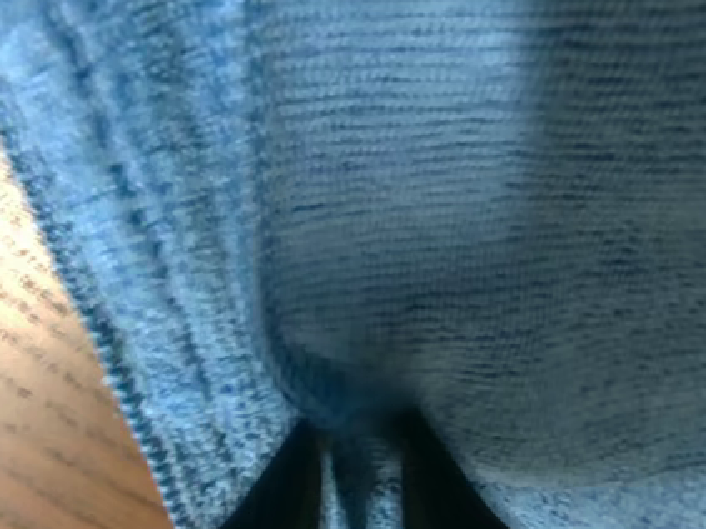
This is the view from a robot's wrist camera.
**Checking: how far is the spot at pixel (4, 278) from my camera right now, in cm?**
8.6 cm

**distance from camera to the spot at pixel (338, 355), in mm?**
91 mm

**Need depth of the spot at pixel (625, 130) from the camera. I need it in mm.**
75 mm

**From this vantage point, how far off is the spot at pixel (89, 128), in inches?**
2.8 in

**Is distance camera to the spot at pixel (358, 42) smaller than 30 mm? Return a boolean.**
False

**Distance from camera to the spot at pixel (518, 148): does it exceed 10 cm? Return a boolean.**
False

